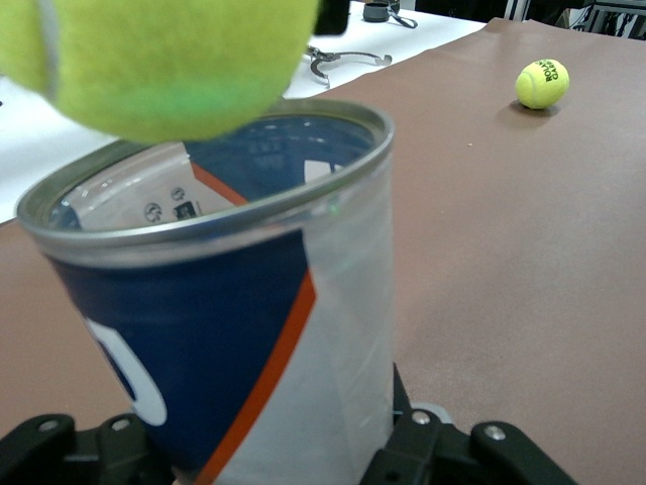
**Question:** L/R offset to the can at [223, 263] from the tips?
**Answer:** Left 6 millimetres

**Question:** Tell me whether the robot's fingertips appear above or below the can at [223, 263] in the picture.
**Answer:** Below

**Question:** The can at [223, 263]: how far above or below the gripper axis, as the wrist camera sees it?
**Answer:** Up 68 millimetres

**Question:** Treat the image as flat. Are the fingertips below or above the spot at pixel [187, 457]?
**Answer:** Above

